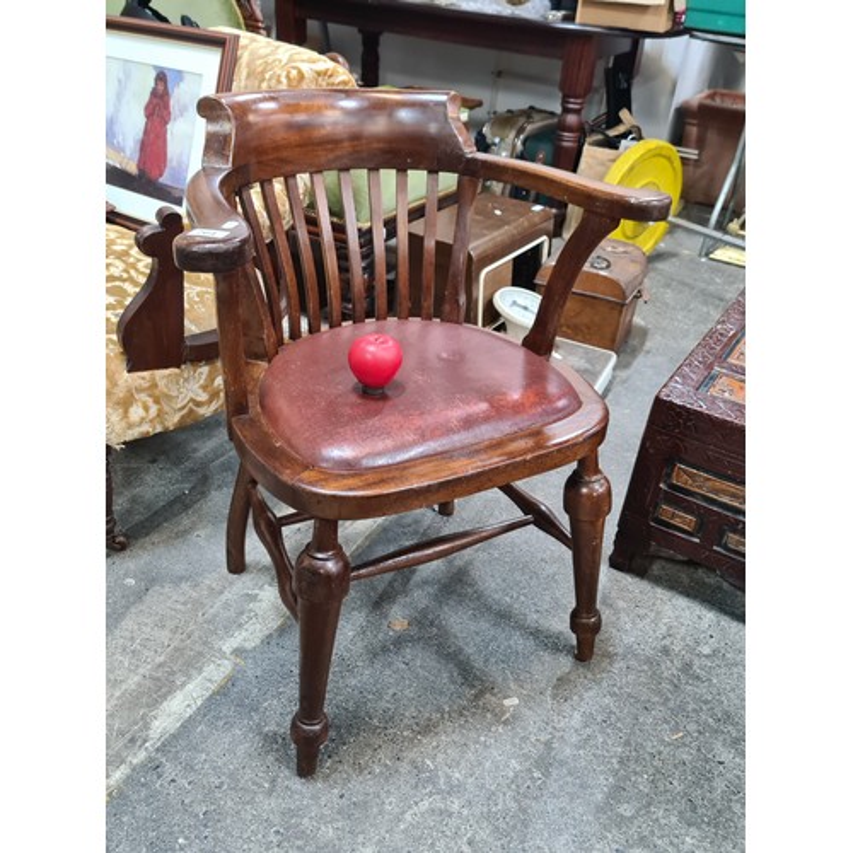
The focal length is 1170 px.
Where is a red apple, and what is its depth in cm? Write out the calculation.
Pixel: (374, 360)
Edge pixels: (369, 393), (381, 333)
Apparent size = sqrt((381 - 369)^2 + (393 - 333)^2) = 61 px
Physical size ≈ 7.9 cm
Depth = focal length * physical size / apparent size = 1170 * 7.9 / 61 = 151.5 cm
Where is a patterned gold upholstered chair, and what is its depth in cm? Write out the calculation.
Pixel: (176, 294)
Edge pixels: (110, 545), (253, 2)
Apparent size = sqrt((253 - 110)^2 + (545 - 2)^2) = 562 px
Physical size ≈ 85.7 cm
Depth = focal length * physical size / apparent size = 1170 * 85.7 / 562 = 178.4 cm
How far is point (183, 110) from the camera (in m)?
2.023
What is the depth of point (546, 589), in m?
1.876
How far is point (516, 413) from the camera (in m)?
1.541
